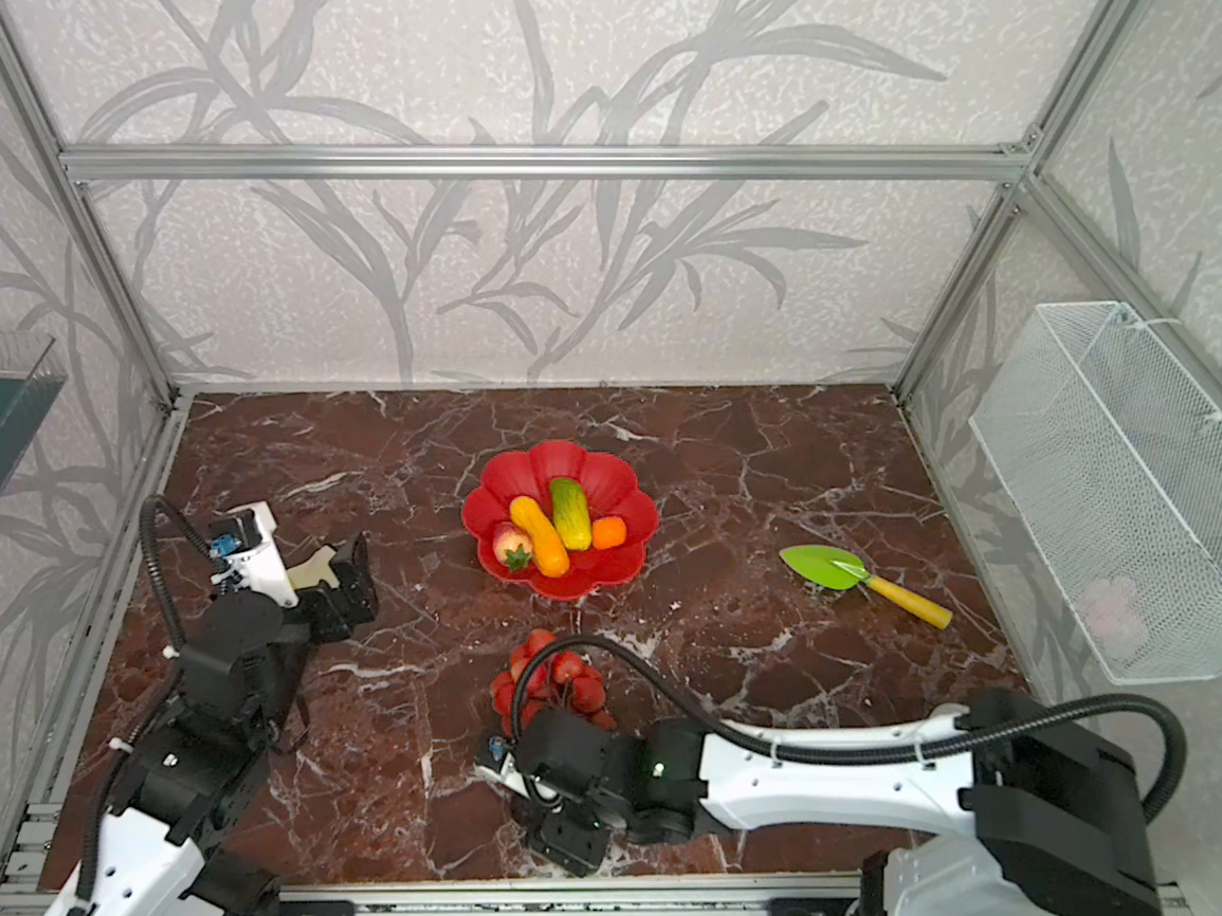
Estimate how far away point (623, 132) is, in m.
0.963
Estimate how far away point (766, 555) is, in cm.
104.6
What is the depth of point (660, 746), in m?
0.602
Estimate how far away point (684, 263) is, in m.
1.114
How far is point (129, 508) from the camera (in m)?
1.153
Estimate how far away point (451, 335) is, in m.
1.202
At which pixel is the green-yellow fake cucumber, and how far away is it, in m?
(569, 502), 1.044 m
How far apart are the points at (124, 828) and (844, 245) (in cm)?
107.7
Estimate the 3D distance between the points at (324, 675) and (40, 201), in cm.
67.6
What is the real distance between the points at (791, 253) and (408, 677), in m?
0.778
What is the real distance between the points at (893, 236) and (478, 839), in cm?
94.4
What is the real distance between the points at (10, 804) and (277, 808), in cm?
32.5
